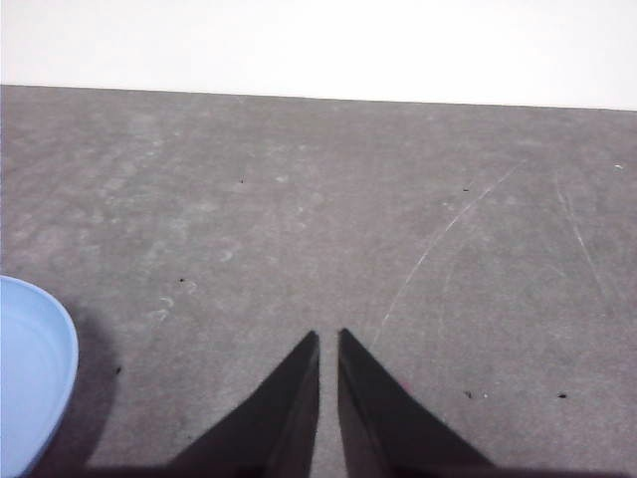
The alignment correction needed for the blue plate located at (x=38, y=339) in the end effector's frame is 16.6 centimeters left and 7.5 centimeters down.
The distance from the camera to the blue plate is 25.8 centimeters.
